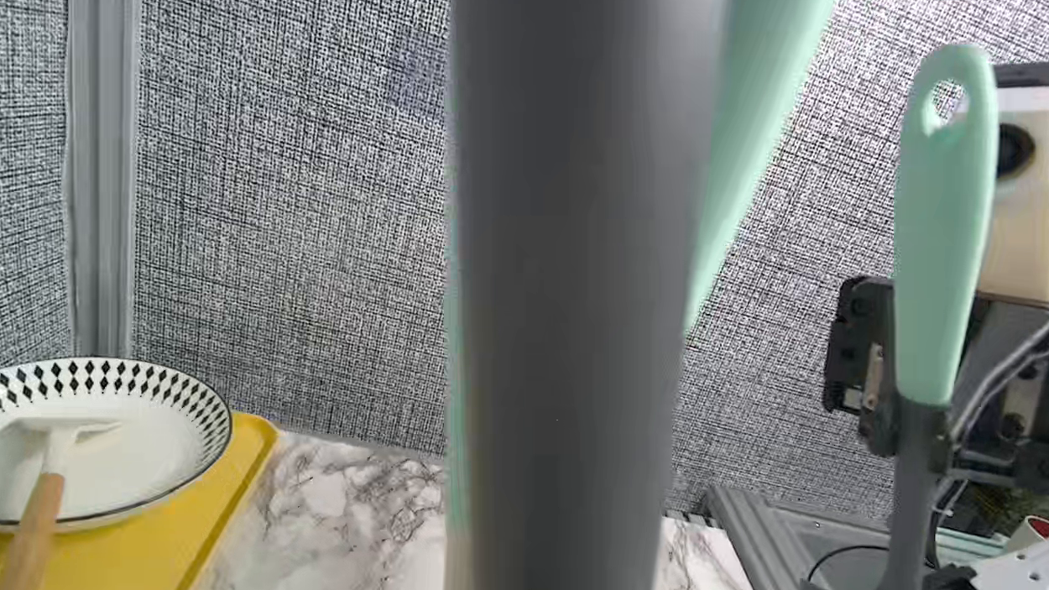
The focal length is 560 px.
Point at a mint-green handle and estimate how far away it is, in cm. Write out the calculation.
Location: (947, 154)
Edges: (920, 403), (960, 45)
Size in the image = sqrt((960 - 920)^2 + (403 - 45)^2) = 360 px
Physical size: about 9.2 cm
Depth = focal length * physical size / size in the image = 560 * 9.2 / 360 = 14.3 cm
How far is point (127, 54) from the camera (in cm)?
49.1
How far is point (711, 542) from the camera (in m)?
0.616
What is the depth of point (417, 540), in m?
0.489
